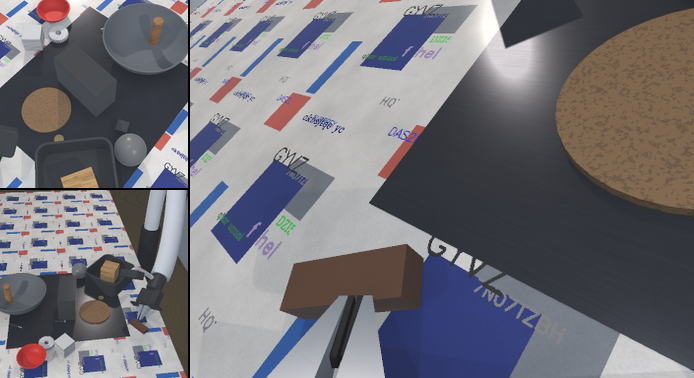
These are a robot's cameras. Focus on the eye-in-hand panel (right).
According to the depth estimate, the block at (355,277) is 4.9 inches from the camera.
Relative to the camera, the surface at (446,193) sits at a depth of 5.8 inches.
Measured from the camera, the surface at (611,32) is 6.3 inches away.
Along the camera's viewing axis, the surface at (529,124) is 5.9 inches out.
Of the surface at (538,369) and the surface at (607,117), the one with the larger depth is the surface at (607,117).
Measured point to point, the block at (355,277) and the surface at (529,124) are 3.8 inches apart.
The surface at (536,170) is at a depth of 5.3 inches.
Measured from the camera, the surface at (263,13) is 18.9 inches away.
